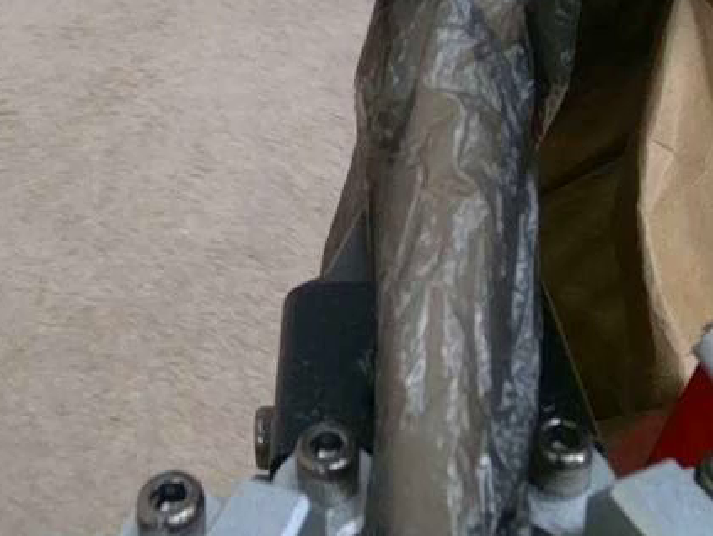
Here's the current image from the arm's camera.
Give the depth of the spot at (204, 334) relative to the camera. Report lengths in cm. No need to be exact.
Approximately 55 cm
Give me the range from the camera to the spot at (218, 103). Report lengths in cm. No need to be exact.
Approximately 69 cm
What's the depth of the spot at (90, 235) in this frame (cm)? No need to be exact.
Approximately 59 cm
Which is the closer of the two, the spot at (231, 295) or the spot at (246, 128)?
The spot at (231, 295)
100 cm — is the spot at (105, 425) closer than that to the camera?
Yes
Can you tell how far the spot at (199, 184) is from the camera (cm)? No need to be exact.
Approximately 63 cm
